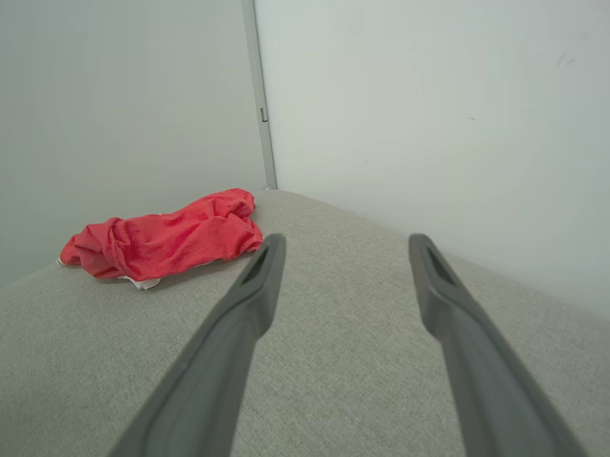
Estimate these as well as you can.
Q1. Need depth of the point at (248, 165) from the camera. In cm, please. Roughly is fine. Format: JSON
A1. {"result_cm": 88}

Q2. How far apart, point to point, are the point at (93, 304) and the point at (11, 251), in cm? Roughly is fine. Format: JSON
A2. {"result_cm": 40}

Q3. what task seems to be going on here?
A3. the open gripper seems to be getting ready to handle the crumpled red cloth.

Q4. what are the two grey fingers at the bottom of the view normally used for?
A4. gripping and picking things up

Q5. Based on this photo, what's the distance between the point at (71, 290) and the garment near (166, 238), in cm? Roughly is fine. Format: JSON
A5. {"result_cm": 13}

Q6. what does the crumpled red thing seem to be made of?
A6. it looks like it's made of soft fabric.

